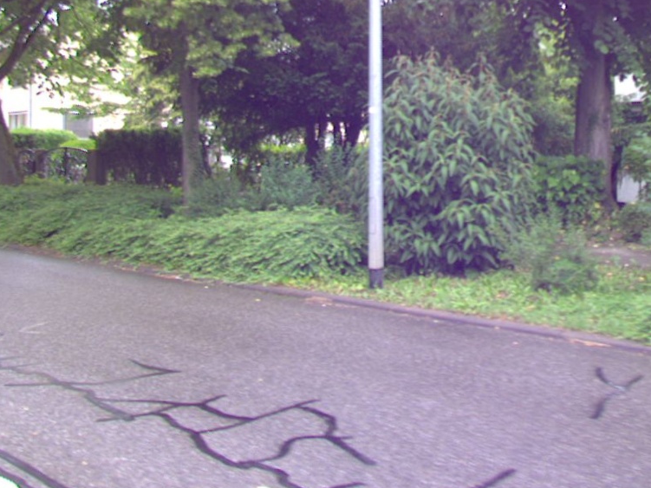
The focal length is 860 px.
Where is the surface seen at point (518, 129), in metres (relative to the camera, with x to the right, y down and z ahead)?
(2.52, -1.43, 10.99)

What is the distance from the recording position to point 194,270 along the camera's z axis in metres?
11.7

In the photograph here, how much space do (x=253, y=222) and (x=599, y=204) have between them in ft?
19.0

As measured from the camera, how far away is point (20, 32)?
2336 cm

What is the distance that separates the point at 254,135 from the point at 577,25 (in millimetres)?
9712

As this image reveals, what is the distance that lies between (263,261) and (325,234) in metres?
0.83

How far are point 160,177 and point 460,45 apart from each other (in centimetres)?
852

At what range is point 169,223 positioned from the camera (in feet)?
50.3

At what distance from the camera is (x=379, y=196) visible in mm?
9869

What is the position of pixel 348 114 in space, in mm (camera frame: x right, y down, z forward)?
(507, -2697, 18590)

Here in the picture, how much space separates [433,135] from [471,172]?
62 cm

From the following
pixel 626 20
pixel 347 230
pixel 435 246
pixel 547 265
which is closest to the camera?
pixel 547 265

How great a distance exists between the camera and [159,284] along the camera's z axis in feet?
40.9

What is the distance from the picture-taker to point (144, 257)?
1266 cm

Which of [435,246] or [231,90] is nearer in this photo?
[435,246]

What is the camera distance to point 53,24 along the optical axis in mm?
20988

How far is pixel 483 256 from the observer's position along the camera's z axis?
10485 mm

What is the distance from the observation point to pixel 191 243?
1214cm

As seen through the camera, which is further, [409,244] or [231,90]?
[231,90]

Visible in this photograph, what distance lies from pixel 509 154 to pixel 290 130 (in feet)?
38.5

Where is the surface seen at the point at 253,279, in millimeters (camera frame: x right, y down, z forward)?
(-845, 402, 10855)

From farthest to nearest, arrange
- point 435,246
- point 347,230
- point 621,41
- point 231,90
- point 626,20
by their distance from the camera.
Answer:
point 231,90 > point 626,20 > point 621,41 > point 347,230 > point 435,246

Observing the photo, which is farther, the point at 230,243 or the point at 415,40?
the point at 415,40
